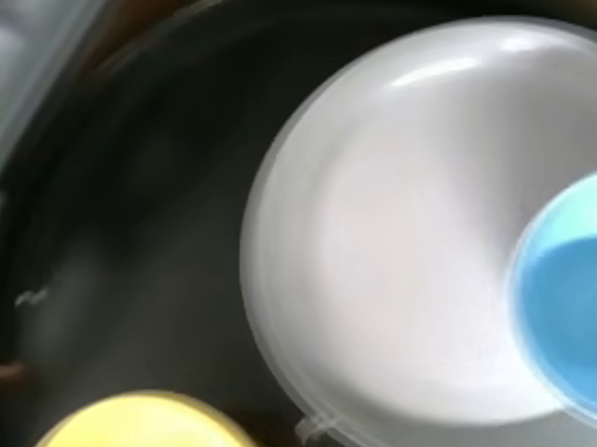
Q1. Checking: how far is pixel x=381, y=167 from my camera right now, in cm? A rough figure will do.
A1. 32 cm

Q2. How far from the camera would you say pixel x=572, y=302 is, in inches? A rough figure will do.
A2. 11 in

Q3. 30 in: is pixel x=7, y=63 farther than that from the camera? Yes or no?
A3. no

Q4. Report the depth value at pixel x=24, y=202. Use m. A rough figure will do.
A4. 0.36 m

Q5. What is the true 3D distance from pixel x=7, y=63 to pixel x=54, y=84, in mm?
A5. 32 mm

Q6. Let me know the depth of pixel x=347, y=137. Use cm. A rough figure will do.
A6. 32 cm

